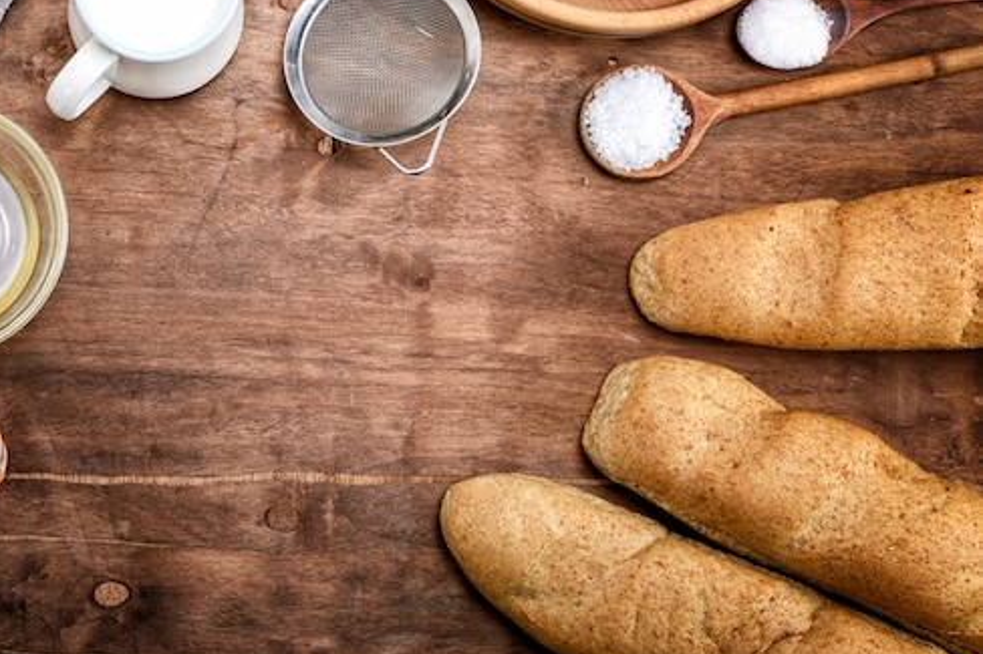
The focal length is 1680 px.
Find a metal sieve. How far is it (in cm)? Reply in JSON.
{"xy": [373, 37], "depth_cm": 69.3}
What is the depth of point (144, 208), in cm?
68.5
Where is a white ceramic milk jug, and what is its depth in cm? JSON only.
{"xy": [154, 1], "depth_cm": 65.1}
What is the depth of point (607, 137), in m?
0.688
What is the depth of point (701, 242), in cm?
67.4
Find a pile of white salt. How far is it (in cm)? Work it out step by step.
Position in the image: (635, 119)
Endpoints: (597, 151), (673, 87)
Size in the image = sqrt((673 - 597)^2 + (151 - 87)^2) = 99 px
Real size: about 4.1 cm
Distance from the camera = focal length * real size / size in the image = 1680 * 4.1 / 99 = 69.6 cm
